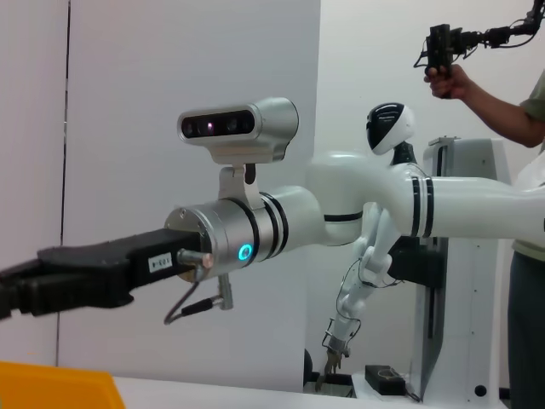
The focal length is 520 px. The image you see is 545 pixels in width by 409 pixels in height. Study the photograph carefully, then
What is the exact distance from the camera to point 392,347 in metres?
2.653

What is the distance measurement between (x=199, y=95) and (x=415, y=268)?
1393 millimetres

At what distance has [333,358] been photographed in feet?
6.450

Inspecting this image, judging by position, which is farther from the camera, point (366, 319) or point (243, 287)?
point (366, 319)

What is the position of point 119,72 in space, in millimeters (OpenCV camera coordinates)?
(-235, -216, 834)

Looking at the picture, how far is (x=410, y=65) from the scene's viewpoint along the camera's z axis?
2.565 metres

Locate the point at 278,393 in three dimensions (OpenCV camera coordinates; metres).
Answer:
(0.018, 0.278, 0.777)

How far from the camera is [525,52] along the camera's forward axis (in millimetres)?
2530

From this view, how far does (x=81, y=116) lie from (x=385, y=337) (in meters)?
2.185

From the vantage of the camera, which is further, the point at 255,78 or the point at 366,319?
the point at 366,319

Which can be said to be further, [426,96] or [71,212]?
[426,96]

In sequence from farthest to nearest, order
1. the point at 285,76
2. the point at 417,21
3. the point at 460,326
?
the point at 417,21 > the point at 460,326 > the point at 285,76

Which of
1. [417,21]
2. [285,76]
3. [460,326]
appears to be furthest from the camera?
[417,21]

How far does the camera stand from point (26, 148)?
0.749 metres

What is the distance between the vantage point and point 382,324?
2.656 meters

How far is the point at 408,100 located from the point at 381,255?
1.047 metres

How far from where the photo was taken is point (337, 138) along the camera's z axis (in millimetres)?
2610

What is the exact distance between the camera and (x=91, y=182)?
840 mm

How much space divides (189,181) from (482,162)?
1.427 m

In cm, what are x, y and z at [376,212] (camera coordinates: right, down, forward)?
(44.4, 2.3, 209.3)

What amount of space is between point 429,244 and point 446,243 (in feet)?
0.255

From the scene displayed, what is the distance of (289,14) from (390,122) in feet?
4.338

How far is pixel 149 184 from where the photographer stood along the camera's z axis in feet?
2.736
